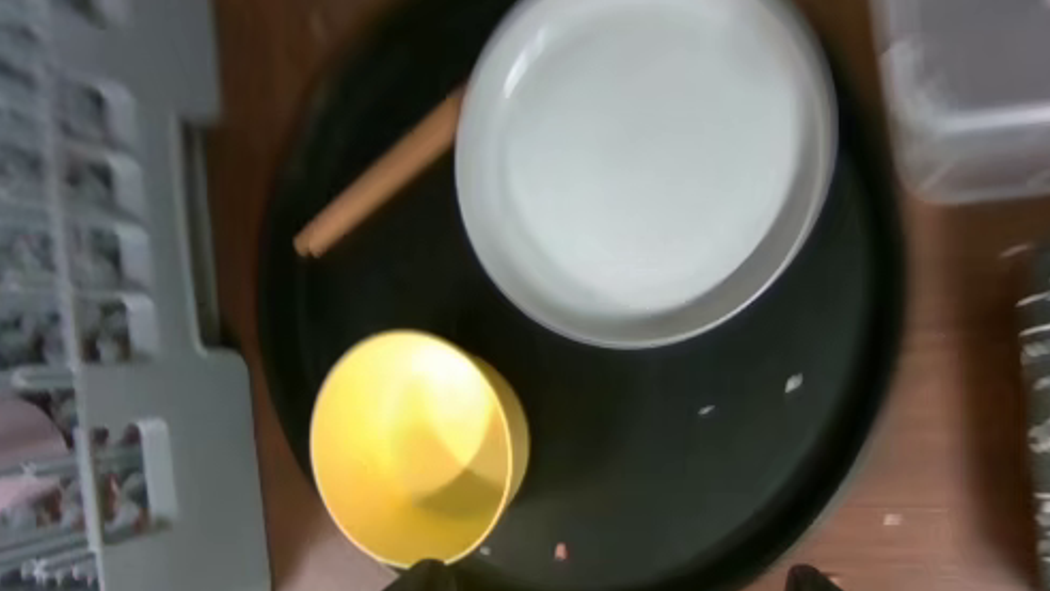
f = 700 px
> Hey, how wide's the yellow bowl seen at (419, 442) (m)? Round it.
0.12 m
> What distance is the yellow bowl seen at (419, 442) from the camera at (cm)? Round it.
40 cm
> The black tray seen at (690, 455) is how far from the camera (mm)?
354 mm
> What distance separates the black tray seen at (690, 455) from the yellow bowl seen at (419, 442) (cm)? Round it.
16 cm
